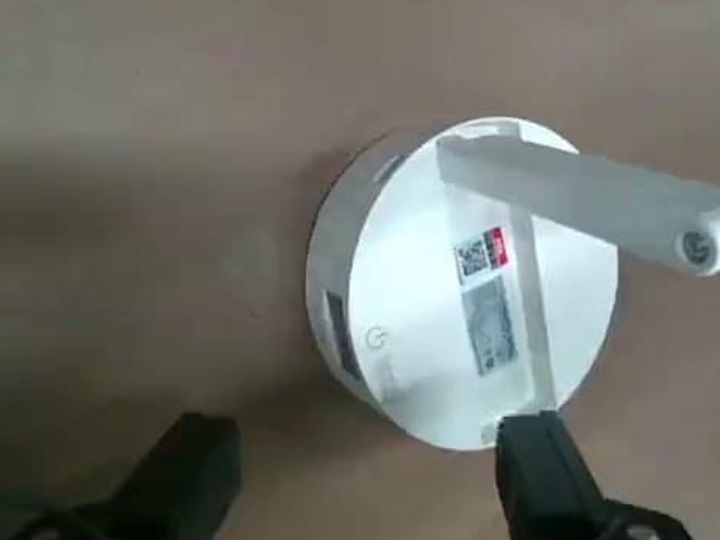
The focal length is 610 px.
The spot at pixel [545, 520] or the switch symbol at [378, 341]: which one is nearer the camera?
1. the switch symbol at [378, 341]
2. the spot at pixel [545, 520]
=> 2. the spot at pixel [545, 520]
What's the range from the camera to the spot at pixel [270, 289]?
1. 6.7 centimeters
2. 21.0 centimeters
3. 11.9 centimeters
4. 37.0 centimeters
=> 2. 21.0 centimeters
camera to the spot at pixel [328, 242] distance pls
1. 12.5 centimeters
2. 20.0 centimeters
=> 2. 20.0 centimeters
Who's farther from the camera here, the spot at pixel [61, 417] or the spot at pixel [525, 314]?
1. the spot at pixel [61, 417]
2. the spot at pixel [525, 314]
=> 2. the spot at pixel [525, 314]
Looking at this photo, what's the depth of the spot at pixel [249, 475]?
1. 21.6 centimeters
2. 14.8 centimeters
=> 1. 21.6 centimeters
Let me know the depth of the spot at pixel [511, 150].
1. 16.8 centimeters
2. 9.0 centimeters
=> 1. 16.8 centimeters
